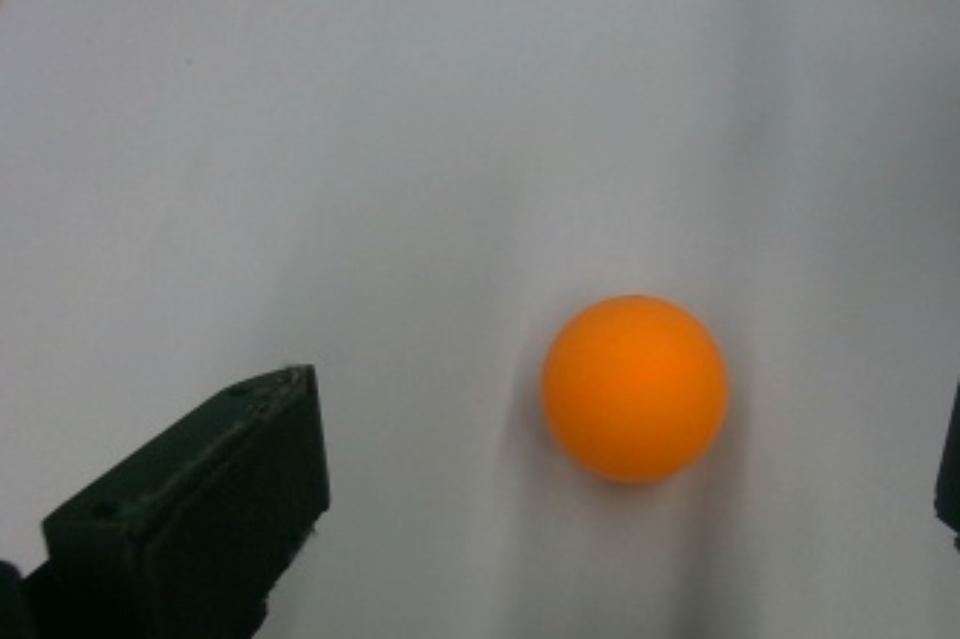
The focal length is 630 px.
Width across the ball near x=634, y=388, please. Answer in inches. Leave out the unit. 1.5
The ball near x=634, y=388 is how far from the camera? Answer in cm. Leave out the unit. 12.0
